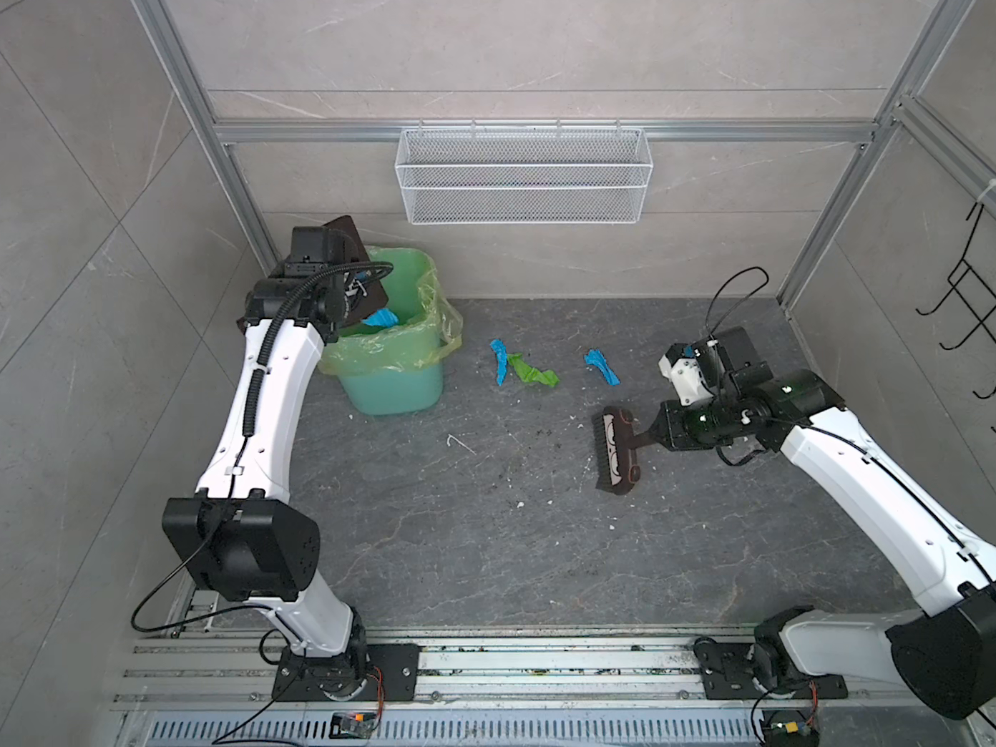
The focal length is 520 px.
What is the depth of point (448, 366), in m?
1.11
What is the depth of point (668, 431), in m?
0.69
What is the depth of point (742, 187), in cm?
104.7
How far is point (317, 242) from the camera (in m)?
0.59
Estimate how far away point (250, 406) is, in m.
0.47
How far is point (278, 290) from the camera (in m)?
0.54
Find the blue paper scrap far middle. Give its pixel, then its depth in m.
(595, 357), 1.107 m
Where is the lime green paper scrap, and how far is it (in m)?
(544, 376), 1.069 m
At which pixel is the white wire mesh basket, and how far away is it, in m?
(443, 177), 0.913 m
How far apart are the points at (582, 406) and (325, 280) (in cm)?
60.9
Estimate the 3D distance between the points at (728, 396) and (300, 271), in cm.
52.5
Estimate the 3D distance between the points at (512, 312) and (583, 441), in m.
0.37
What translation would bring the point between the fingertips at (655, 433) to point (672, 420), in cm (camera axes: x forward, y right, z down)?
-10.3, -0.6, -3.5
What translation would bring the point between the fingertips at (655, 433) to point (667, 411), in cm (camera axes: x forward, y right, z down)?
-10.1, -1.1, -4.7
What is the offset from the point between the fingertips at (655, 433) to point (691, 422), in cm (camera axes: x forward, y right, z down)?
-11.3, 1.6, -3.4
